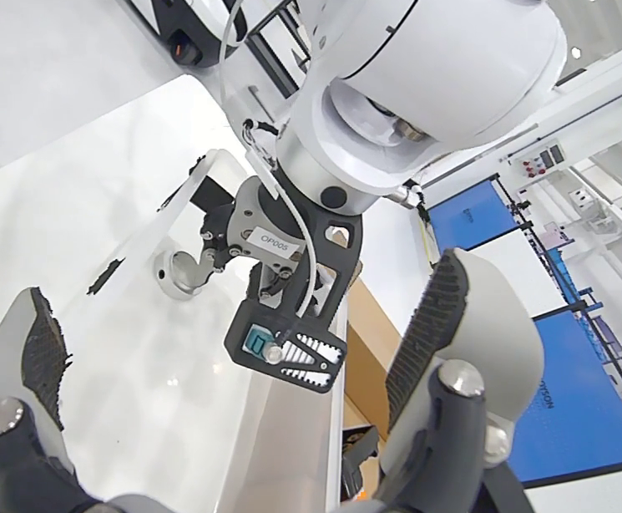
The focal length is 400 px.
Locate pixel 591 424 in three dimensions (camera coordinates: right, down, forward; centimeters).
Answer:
(192.9, 115.9, 289.7)

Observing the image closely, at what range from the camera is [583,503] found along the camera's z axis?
253.4 centimetres

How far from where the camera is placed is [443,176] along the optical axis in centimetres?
566.0

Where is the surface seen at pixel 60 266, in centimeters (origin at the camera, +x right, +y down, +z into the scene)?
(-17.6, 0.7, 25.7)

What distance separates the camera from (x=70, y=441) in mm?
214

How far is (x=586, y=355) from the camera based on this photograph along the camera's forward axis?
3318 mm

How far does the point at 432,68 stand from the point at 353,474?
1.038 feet

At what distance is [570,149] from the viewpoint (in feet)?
17.669

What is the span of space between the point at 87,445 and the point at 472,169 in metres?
5.975

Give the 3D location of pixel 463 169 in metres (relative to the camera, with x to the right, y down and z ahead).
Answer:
(1.975, -1.157, 5.597)

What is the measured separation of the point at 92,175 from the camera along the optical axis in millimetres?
318

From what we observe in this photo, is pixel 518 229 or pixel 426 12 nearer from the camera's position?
pixel 426 12

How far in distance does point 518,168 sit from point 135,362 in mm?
6243

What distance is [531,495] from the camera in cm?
271.4

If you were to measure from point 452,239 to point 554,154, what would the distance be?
6.274 feet

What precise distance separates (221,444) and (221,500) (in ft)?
0.133

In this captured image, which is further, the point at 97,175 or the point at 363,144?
the point at 97,175

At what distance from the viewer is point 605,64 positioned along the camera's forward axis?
4.963m

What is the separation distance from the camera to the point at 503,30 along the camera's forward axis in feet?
0.556

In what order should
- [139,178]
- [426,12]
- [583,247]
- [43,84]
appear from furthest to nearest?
1. [583,247]
2. [43,84]
3. [139,178]
4. [426,12]

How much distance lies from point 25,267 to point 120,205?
0.111 meters

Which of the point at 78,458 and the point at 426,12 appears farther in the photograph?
the point at 78,458

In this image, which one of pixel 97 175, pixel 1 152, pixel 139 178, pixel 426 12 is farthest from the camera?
pixel 1 152
